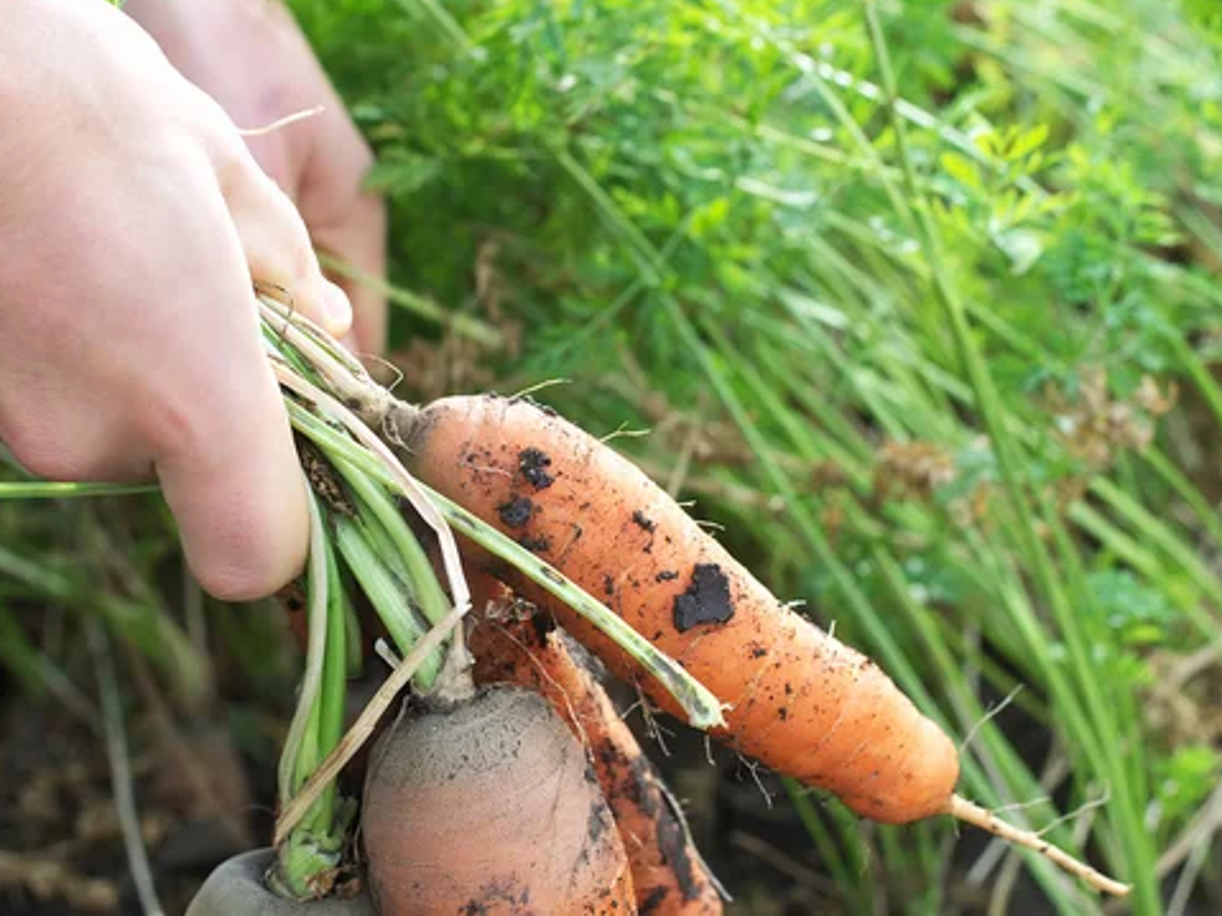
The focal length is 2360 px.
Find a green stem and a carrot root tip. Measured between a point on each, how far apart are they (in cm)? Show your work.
Green stem: at (534, 570), depth ≈ 45.2 cm
Carrot root tip: at (1034, 845), depth ≈ 49.4 cm
Gap in the image plane ≈ 12.2 cm
Depth gap = 49.4 - 45.2 = 4.2 cm
Straight-line distance = sqrt(gap in the image plane^2 + depth gap^2) = sqrt(12.2^2 + 4.2^2) = 12.9 cm
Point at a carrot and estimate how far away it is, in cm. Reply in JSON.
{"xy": [669, 598], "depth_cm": 48.7}
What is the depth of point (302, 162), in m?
0.586
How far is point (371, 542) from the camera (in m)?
0.461
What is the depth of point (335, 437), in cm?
45.4
